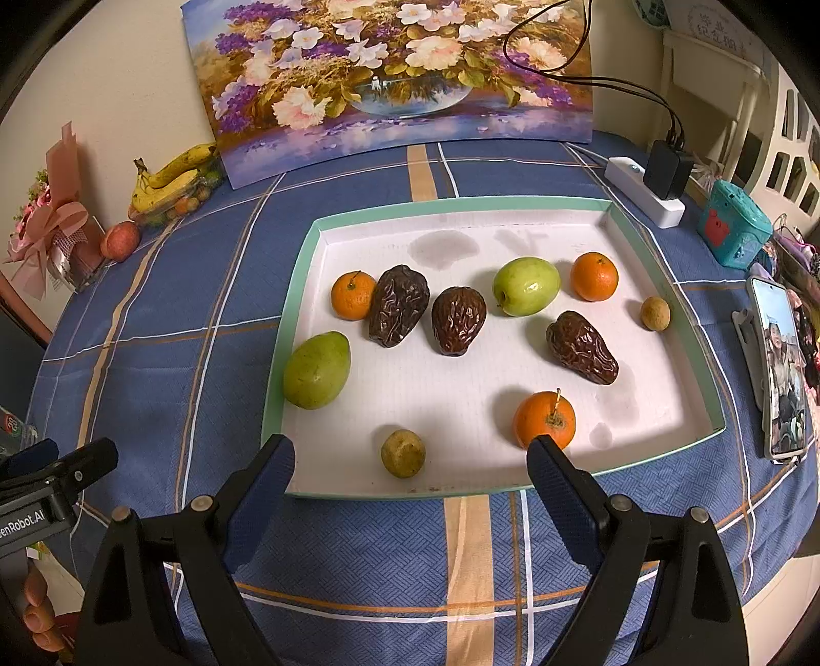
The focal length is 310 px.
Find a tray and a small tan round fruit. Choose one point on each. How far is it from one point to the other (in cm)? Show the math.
Tray: at (661, 406), depth ≈ 16.3 cm
Small tan round fruit: at (403, 452), depth ≈ 15.9 cm
Difference across the image ≈ 17.9 cm
Depth difference = 16.3 - 15.9 = 0.4 cm
Total distance = sqrt(difference across the image^2 + depth difference^2) = sqrt(17.9^2 + 0.4^2) = 17.9 cm
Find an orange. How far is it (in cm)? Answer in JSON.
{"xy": [593, 276], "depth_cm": 19.2}
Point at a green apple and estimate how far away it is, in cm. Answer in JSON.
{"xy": [528, 283], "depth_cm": 18.7}
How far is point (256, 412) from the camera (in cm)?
20.6
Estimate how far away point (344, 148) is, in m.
0.38
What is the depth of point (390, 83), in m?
0.31
